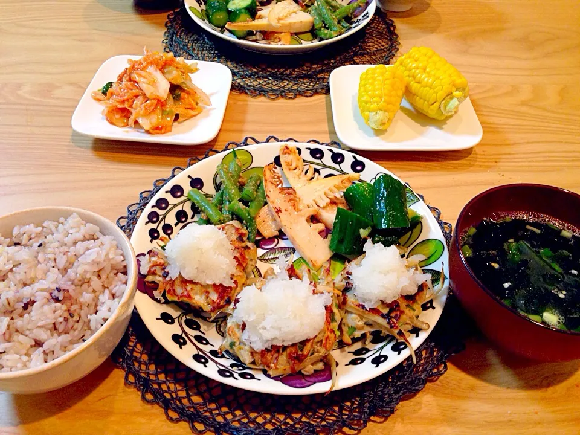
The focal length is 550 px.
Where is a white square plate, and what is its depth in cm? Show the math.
Location: (179, 131)
Edges: (73, 114), (226, 103)
Size in pixels = sqrt((226 - 73)^2 + (114 - 103)^2) = 153 px
Real size: about 15.7 cm
Depth = focal length * real size / size in pixels = 550 * 15.7 / 153 = 56.4 cm
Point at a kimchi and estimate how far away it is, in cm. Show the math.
Location: (153, 93)
Edges: (95, 99), (197, 87)
Size in pixels = sqrt((197 - 95)^2 + (99 - 87)^2) = 103 px
Real size: about 10.5 cm
Depth = focal length * real size / size in pixels = 550 * 10.5 / 103 = 56.1 cm
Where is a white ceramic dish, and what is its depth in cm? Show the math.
Location: (208, 333)
Edges: (138, 256), (443, 302)
Size in pixels = sqrt((443 - 138)^2 + (302 - 256)^2) = 308 px
Real size: about 23.4 cm
Depth = focal length * real size / size in pixels = 550 * 23.4 / 308 = 41.8 cm
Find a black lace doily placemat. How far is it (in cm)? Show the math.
Location: (281, 67)
Edges: (165, 49), (391, 58)
Size in pixels = sqrt((391 - 165)^2 + (58 - 49)^2) = 226 px
Real size: about 27.1 cm
Depth = focal length * real size / size in pixels = 550 * 27.1 / 226 = 66.0 cm
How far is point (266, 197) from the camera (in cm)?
48.1
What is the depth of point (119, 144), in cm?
55.9
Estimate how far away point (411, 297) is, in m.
0.417
